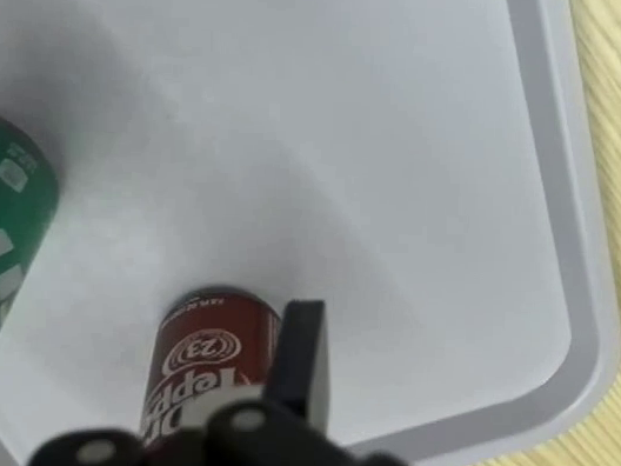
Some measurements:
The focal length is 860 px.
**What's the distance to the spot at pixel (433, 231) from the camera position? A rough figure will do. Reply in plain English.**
From where the picture was taken, the spot at pixel (433, 231) is about 36 cm away.

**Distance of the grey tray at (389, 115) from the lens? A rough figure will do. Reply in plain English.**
The depth of the grey tray at (389, 115) is 33 cm.

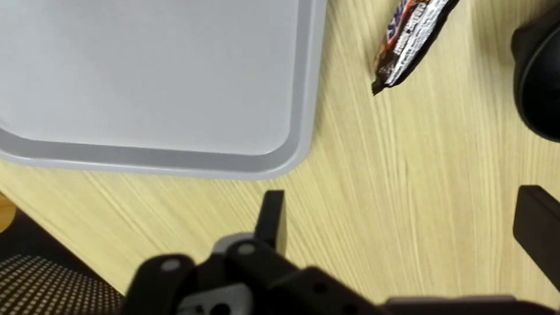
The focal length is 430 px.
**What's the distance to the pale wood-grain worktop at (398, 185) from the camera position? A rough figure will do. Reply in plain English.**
From where the picture was taken, the pale wood-grain worktop at (398, 185) is about 43 cm away.

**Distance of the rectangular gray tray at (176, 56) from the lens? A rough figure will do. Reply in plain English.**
The depth of the rectangular gray tray at (176, 56) is 35 cm.

